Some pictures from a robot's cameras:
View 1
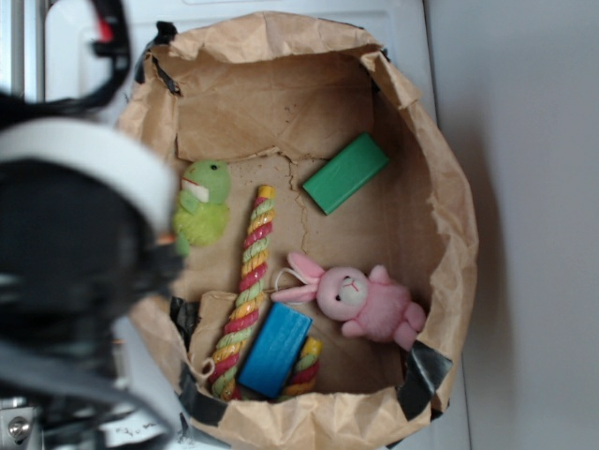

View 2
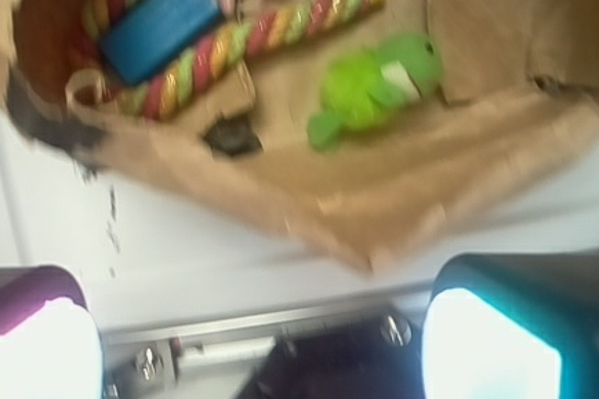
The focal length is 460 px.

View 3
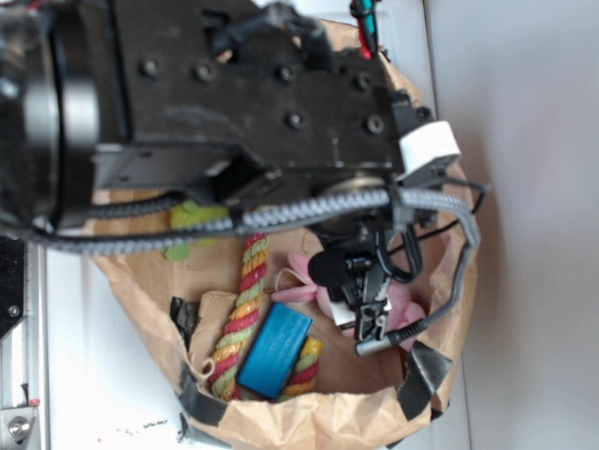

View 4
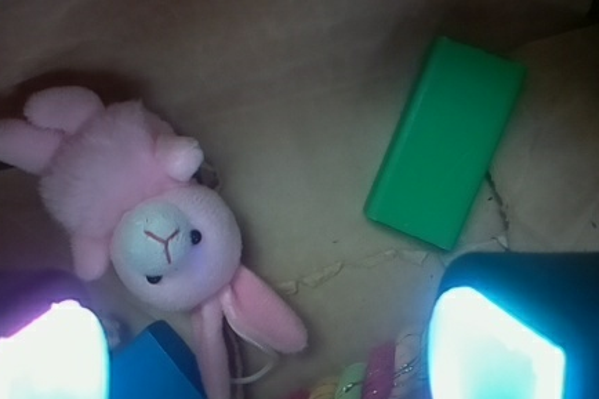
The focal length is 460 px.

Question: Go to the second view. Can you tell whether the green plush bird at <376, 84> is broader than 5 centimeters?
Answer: No.

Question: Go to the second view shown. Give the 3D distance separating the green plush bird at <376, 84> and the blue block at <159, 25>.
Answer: 11 centimeters.

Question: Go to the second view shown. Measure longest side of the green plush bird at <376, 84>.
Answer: 6 centimeters.

